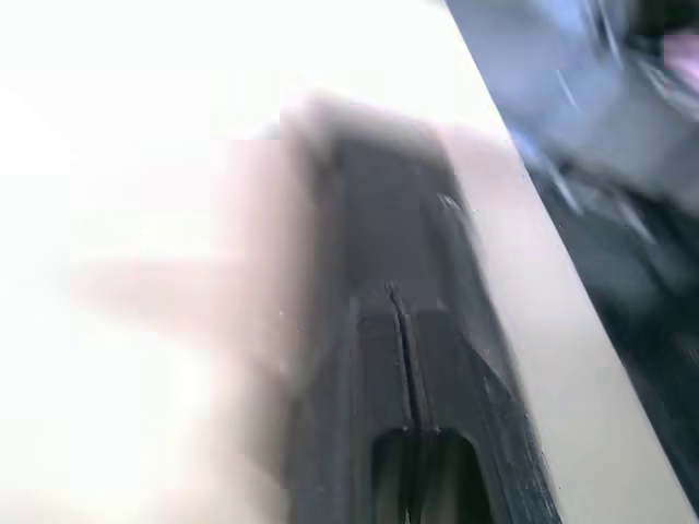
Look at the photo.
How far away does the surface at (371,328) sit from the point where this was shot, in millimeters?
72 mm
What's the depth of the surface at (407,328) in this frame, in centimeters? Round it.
7 cm
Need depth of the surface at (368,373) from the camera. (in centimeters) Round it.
6 cm
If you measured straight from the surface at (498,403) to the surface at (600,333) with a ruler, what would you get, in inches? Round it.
8 in
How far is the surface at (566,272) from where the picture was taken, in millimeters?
263 mm
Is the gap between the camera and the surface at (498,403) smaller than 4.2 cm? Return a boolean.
false
